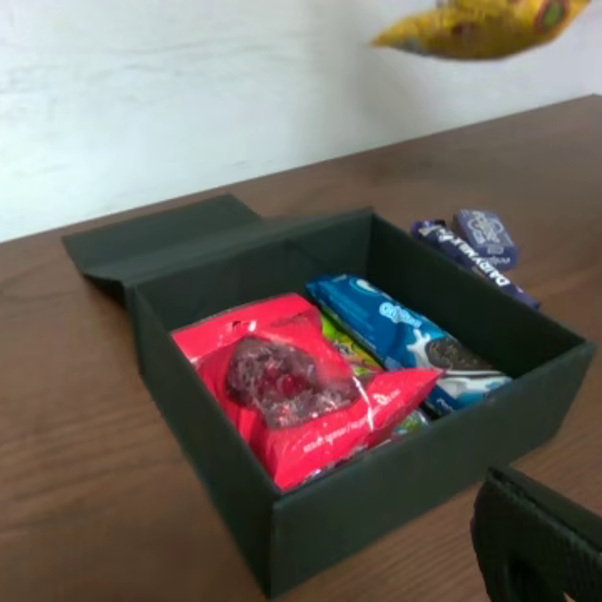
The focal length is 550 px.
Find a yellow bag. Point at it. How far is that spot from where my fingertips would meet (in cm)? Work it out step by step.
Where the fingertips would meet: pixel (217, 493), depth ≈ 9.5 cm
Yellow bag: pixel (472, 30), depth ≈ 40.5 cm
Forward = object depth − fingertip depth = 40.5 − 9.5 = 31.0 cm
Right of the fingertips ≈ 18.9 cm
Down from the fingertips ≈ -23.7 cm
Total distance = √(forward² + right² + down²) = √(31.0² + 18.9² + (-23.7)²) = 43.4 cm
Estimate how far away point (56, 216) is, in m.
0.60
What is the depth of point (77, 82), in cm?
55.0
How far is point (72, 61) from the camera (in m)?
0.54
